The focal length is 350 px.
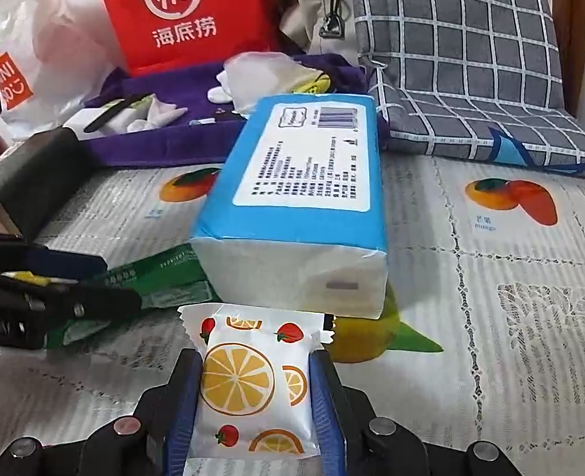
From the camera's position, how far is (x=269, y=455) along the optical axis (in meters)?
0.098

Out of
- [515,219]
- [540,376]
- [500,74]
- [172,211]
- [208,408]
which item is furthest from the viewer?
[500,74]

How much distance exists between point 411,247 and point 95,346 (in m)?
0.203

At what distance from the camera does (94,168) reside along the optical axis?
32.7cm

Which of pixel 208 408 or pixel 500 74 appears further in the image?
pixel 500 74

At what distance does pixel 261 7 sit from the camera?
39.3 centimetres

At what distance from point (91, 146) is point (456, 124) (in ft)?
1.148

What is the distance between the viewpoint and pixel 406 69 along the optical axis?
1.151 ft

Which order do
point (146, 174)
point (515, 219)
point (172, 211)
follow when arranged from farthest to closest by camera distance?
point (146, 174)
point (172, 211)
point (515, 219)

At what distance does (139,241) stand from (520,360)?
0.260m

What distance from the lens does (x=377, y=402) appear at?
0.476 ft

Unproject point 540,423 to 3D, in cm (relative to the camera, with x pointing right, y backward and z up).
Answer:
(12.4, -12.2, -8.4)

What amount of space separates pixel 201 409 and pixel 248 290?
0.080 meters

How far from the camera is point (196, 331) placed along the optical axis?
12.6 cm

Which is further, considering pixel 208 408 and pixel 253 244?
pixel 253 244

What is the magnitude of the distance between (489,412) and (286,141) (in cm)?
18.2

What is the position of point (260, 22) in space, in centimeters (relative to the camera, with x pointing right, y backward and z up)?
(-3.4, -40.6, 28.9)

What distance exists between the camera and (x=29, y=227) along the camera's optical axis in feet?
0.841

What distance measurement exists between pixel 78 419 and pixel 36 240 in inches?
7.82

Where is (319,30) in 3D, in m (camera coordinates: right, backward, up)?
(0.042, -0.411, 0.277)

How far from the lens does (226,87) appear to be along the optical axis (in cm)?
36.8

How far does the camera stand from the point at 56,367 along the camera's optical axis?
0.168 meters

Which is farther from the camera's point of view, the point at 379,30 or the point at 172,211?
the point at 379,30
